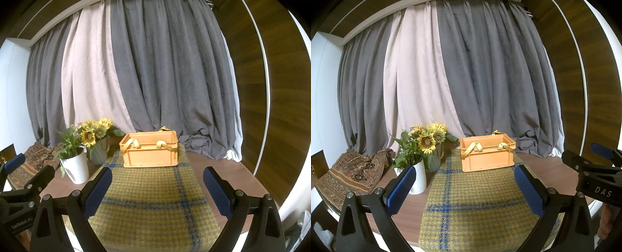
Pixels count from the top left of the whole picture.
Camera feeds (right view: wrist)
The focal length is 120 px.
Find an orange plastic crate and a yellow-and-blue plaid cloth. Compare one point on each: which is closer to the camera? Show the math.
Orange plastic crate: at (487, 154), depth ≈ 59.4 cm
Yellow-and-blue plaid cloth: at (472, 201), depth ≈ 40.1 cm
Comparison: 40.1 < 59.4
Closer: yellow-and-blue plaid cloth
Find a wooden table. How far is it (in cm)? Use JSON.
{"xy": [408, 213], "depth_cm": 33.7}
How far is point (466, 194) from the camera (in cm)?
44.8
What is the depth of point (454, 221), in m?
0.311
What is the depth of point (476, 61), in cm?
62.1
